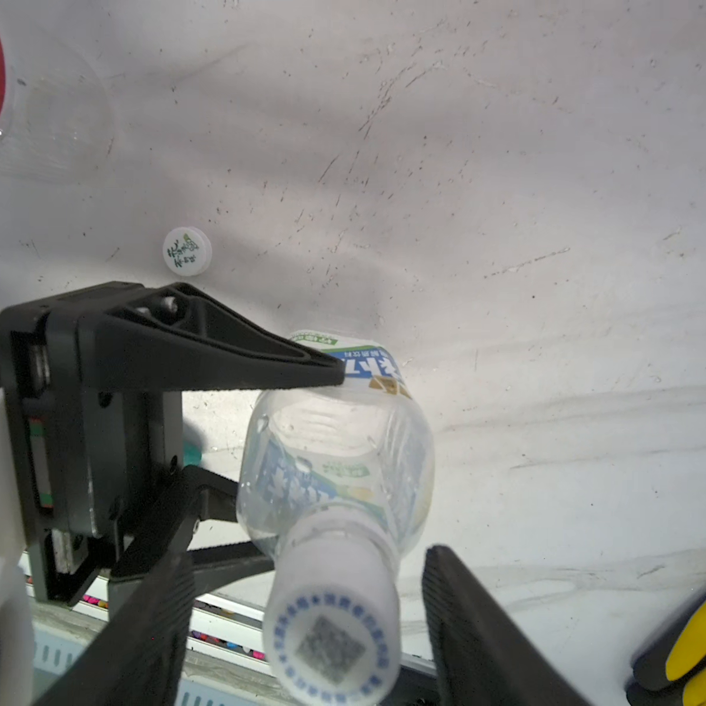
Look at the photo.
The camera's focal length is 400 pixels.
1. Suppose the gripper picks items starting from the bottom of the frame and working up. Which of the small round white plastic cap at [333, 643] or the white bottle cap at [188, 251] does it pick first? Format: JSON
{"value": "the small round white plastic cap"}
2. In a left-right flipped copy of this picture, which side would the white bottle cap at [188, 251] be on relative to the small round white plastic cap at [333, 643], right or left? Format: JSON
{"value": "right"}
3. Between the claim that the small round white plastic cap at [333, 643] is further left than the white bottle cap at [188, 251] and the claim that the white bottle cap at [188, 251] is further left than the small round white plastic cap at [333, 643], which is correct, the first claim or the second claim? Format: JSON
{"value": "the second claim"}
